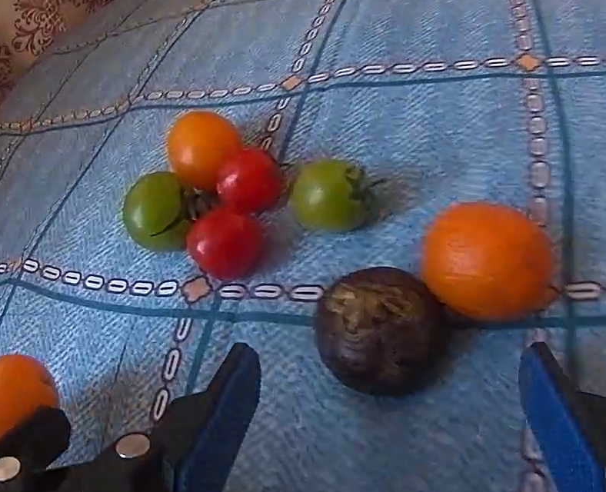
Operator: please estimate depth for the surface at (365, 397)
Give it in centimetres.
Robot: 14.0
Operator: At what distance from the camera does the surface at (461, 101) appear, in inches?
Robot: 7.9
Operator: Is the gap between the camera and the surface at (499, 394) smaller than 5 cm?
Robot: no
